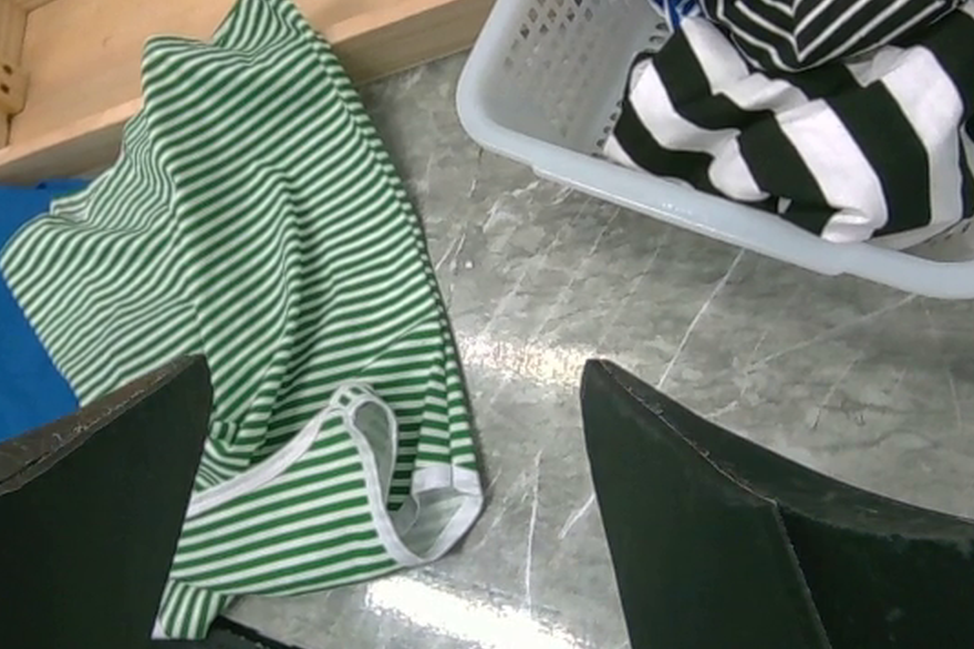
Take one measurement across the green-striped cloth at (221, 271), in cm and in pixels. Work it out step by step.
Real span ~ 36.5 cm
Endpoints: (142, 85), (352, 580)
Span in the image = sqrt((352 - 142)**2 + (580 - 85)**2) = 538 px
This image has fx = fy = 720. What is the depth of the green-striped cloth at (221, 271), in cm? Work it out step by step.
Depth = focal length * real span / span in the image = 720 * 36.5 / 538 = 48.8 cm
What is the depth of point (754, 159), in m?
0.30
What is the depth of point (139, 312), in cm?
52.2
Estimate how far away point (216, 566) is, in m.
0.44
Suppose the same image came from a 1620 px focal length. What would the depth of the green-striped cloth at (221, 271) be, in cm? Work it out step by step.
Depth = focal length * real span / span in the image = 1620 * 36.5 / 538 = 109.9 cm
